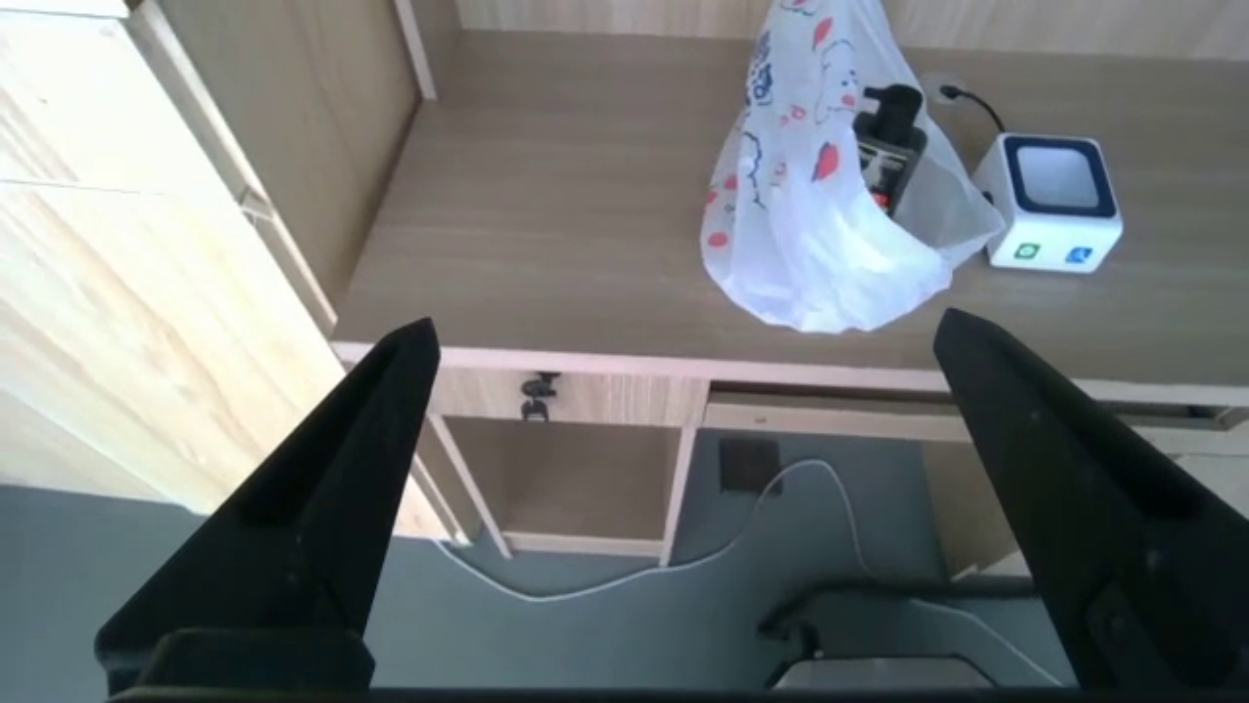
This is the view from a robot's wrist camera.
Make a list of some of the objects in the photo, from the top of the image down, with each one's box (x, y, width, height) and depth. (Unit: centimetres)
- white plastic bag: [701, 0, 302, 332], 49.4 cm
- wooden cabinet: [0, 0, 480, 541], 45.8 cm
- black bottle: [853, 84, 74, 133], 52.6 cm
- white cube device: [972, 133, 150, 140], 55.3 cm

